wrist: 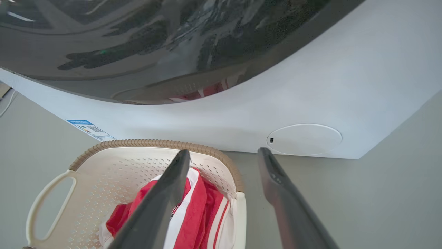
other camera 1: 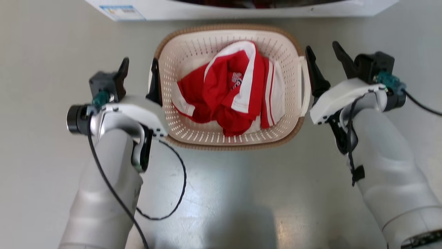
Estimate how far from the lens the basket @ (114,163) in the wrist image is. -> approx. 30.6 cm
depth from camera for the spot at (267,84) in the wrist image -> approx. 18.1 cm
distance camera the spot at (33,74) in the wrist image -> approx. 17.4 cm
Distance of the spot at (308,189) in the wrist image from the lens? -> approx. 30.6 cm
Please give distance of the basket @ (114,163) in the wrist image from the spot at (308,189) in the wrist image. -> approx. 35.4 cm
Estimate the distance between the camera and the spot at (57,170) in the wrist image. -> approx. 42.6 cm
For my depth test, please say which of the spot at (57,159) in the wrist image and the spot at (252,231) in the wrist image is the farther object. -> the spot at (57,159) in the wrist image
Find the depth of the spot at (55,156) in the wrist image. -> approx. 45.2 cm
